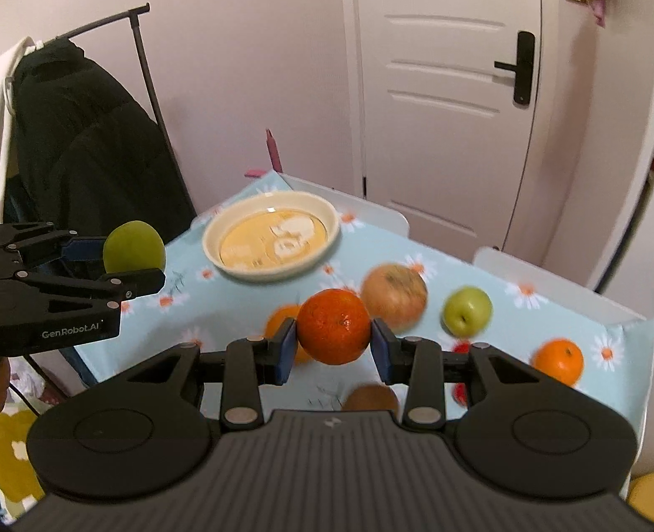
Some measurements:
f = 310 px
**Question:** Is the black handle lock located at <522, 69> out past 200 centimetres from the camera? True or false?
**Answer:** False

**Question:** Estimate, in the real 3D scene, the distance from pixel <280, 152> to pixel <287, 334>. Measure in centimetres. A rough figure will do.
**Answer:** Approximately 115 centimetres

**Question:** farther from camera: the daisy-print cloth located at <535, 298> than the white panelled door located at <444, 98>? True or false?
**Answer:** False

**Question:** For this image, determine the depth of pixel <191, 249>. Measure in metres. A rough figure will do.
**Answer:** Approximately 0.47 metres

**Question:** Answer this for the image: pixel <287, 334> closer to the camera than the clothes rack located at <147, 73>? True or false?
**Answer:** True

